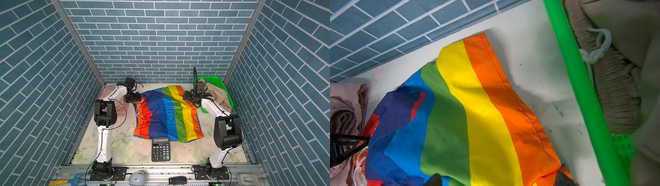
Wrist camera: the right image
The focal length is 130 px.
offset from gripper axis to the beige shorts at (624, 47) (centimetres; use signs: + is left and up) = (-17, 8)
lens-to-beige shorts at (624, 47) distance (centimetres) = 16
